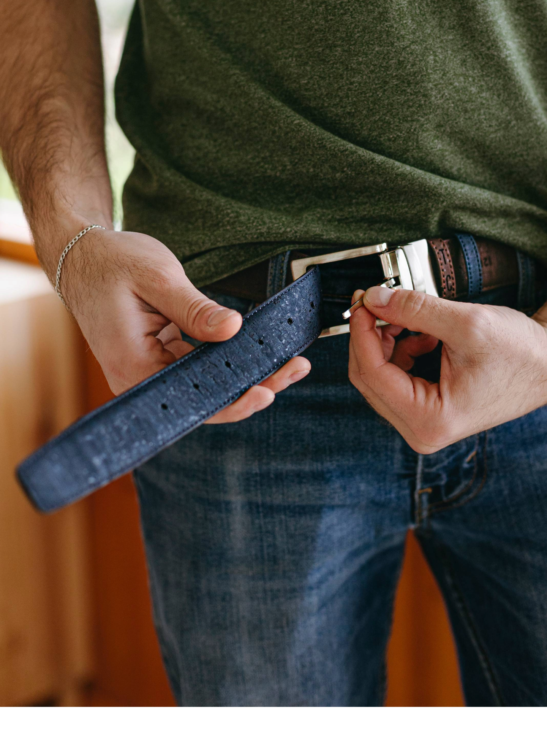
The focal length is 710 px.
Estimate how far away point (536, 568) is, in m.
0.452
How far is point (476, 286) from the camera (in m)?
0.410
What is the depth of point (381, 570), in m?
0.533
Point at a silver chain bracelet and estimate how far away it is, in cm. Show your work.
Pixel: (65, 253)
Edges: (55, 291), (88, 226)
Apparent span = √((88 - 55)² + (291 - 226)²) = 73 px
Actual span ≈ 4.2 cm
Distance = focal length × actual span / apparent span = 710 × 4.2 / 73 = 40.8 cm
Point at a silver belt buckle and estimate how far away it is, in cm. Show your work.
Pixel: (392, 265)
Edges: (294, 280), (430, 265)
Apparent span = √((430 - 294)² + (280 - 265)²) = 137 px
Actual span ≈ 7.4 cm
Distance = focal length × actual span / apparent span = 710 × 7.4 / 137 = 38.4 cm
